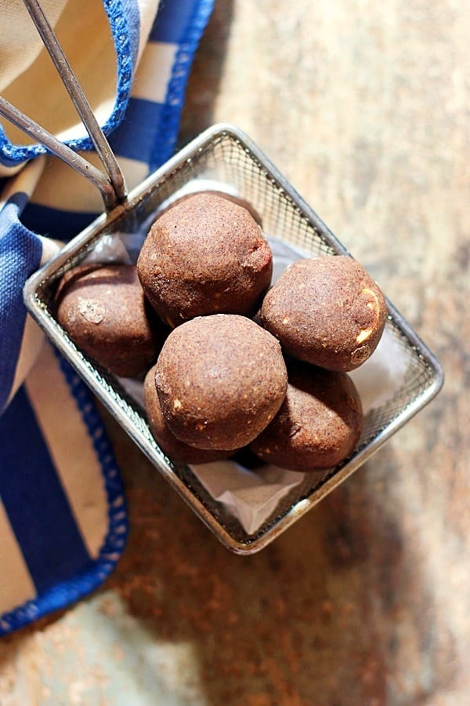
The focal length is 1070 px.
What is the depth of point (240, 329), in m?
0.299
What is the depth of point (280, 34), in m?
0.396
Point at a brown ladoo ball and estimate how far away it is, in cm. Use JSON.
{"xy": [204, 260], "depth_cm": 30.4}
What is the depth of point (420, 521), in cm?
39.3
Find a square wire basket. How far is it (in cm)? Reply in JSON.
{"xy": [287, 227], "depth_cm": 36.6}
